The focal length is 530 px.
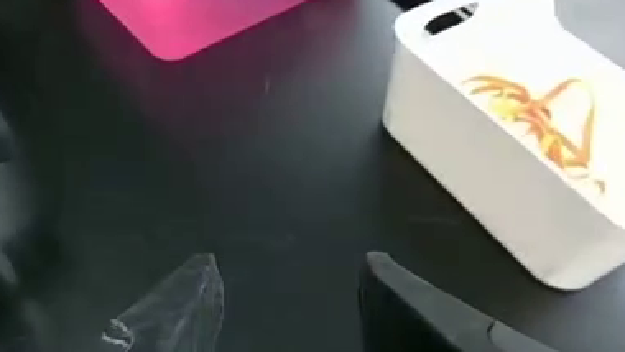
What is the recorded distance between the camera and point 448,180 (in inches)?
14.50

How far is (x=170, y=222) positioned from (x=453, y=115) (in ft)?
0.610

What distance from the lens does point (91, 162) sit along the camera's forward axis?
13.95 inches

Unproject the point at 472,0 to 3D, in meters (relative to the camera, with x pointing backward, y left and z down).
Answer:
(-0.390, -0.110, -0.121)

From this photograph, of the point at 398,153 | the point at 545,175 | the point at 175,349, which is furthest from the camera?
the point at 398,153

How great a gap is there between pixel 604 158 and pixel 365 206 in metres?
0.170

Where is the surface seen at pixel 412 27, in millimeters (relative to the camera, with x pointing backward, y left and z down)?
(-353, -62, -94)

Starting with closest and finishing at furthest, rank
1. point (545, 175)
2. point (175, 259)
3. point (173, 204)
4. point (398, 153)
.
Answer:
point (545, 175) → point (175, 259) → point (173, 204) → point (398, 153)

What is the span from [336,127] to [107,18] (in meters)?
0.223

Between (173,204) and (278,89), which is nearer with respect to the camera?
(173,204)

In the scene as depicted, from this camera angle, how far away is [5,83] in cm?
39.0

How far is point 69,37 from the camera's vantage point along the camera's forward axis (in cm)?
42.9

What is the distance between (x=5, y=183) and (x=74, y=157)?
0.048 meters

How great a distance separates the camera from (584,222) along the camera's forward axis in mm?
293

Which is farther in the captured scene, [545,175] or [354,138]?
[354,138]

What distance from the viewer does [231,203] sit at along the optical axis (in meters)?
0.349

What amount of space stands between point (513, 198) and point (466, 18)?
15.2 cm

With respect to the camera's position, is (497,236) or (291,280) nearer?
(291,280)

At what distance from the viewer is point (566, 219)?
301 mm

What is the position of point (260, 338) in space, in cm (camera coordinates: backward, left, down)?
(-29.7, 2.9, 9.1)

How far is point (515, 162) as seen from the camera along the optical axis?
1.016 ft

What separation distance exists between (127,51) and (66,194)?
0.475 ft

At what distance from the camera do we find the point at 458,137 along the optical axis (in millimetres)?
341
